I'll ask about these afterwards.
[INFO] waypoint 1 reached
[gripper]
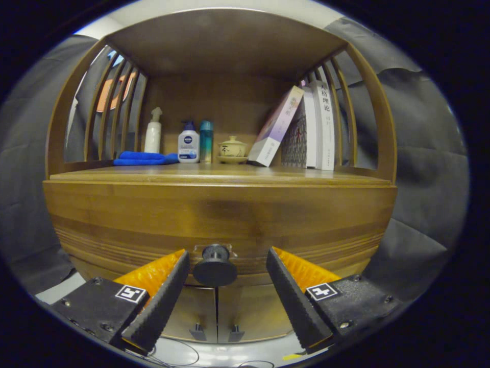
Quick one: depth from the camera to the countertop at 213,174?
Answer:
154 millimeters
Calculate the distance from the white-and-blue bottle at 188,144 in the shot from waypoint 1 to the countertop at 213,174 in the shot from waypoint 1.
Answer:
323 millimeters
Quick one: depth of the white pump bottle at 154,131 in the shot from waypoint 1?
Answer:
400 millimeters
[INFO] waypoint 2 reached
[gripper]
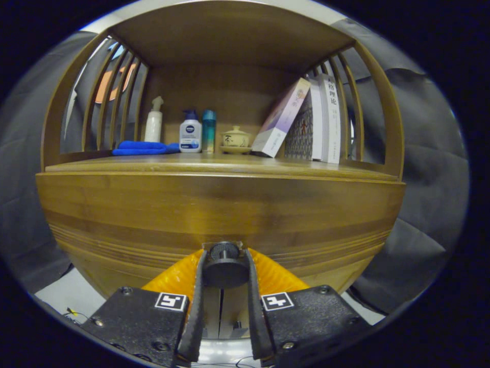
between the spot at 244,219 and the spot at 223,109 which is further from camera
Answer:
the spot at 223,109
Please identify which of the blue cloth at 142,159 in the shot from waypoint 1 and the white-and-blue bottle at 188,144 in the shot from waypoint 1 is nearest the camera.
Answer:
the blue cloth
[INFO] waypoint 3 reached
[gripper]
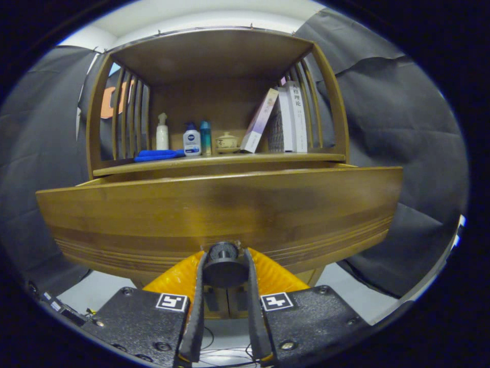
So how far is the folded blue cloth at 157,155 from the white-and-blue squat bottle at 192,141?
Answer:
148 millimeters
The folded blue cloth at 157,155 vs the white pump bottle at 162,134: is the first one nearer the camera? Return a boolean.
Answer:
true
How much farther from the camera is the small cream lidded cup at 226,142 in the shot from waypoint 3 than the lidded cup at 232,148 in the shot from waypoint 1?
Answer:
110 millimeters
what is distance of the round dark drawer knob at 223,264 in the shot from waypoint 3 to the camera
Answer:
102 millimeters
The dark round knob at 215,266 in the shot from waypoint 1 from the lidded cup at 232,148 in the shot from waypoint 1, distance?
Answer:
347 millimeters
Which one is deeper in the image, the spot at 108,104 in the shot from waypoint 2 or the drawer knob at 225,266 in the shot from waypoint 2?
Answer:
the spot at 108,104 in the shot from waypoint 2
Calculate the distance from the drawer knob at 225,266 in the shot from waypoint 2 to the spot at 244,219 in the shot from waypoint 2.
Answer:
47 millimeters
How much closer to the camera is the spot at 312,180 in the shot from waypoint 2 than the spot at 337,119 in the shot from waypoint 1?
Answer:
177 millimeters
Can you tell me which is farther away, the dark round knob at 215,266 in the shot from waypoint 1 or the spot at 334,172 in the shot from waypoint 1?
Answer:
the spot at 334,172 in the shot from waypoint 1
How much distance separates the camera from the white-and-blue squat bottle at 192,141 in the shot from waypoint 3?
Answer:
538 millimeters
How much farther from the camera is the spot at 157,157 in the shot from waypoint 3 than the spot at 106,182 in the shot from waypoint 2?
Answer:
324 millimeters
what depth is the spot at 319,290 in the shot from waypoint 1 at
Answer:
64 millimeters
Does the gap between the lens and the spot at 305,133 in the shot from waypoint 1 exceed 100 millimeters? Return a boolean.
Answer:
true
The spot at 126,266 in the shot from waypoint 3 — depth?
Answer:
123 millimeters
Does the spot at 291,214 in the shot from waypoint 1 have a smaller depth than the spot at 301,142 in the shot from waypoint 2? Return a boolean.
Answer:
true
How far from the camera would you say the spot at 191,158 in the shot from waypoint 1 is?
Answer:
438 millimeters
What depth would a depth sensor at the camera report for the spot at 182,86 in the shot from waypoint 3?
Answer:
512 millimeters
